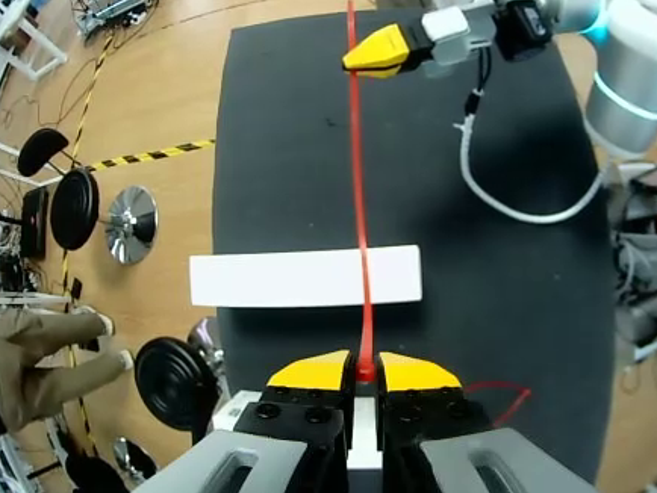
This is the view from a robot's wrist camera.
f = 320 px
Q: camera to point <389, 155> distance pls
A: 473 mm
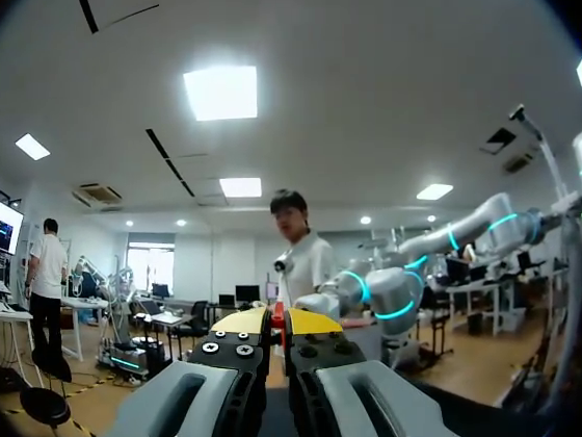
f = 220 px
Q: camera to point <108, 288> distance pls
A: 1772 mm
